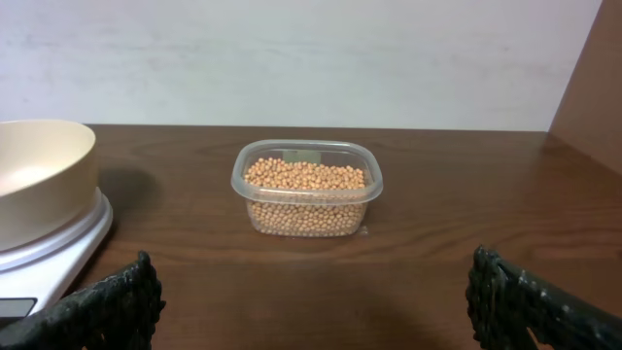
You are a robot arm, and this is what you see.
With the small white digital scale near (42,265) as the fixed target, is the bowl near (49,160) moved down or up in the image? Down
gripper right or left of the small white digital scale near (42,265)? Right
Are the robot's fingers to the left of the bowl near (49,160)? Yes or no? No
do the fingertips undershoot the bowl near (49,160) when the gripper goes 160 millimetres forward? Yes or no? Yes
